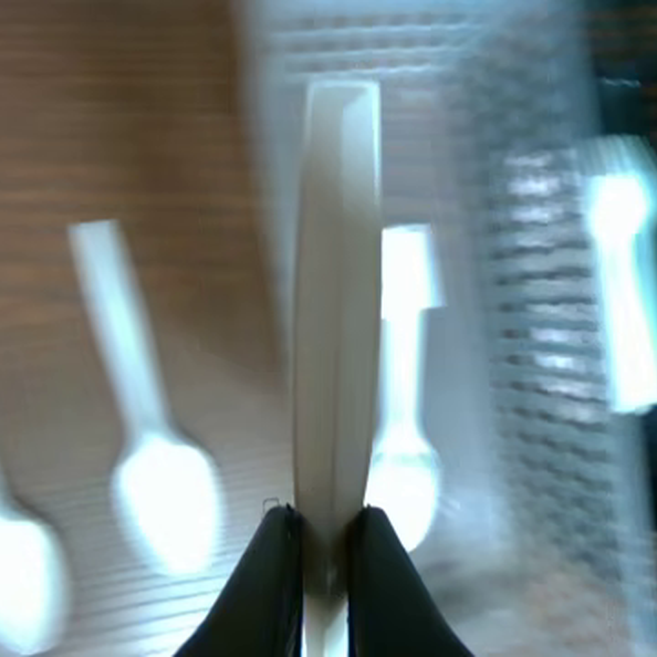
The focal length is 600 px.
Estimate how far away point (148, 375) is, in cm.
28.5
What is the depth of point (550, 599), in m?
0.31
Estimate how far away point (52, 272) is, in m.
0.27
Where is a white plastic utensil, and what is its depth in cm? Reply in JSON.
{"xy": [628, 192], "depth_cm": 33.0}
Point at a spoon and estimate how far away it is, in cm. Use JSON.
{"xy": [165, 486], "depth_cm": 28.5}
